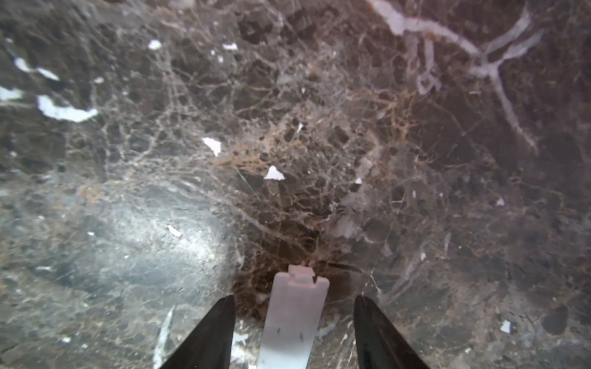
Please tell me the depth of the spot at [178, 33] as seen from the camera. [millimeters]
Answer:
81
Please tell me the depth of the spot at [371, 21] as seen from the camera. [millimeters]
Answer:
85
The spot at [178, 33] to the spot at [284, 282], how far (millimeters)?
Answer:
103
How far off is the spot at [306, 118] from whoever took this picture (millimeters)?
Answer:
89
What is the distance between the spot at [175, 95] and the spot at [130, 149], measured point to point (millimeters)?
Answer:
29
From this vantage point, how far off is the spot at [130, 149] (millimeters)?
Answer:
86
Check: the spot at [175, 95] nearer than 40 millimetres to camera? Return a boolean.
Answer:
false
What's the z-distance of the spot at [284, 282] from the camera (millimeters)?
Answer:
89
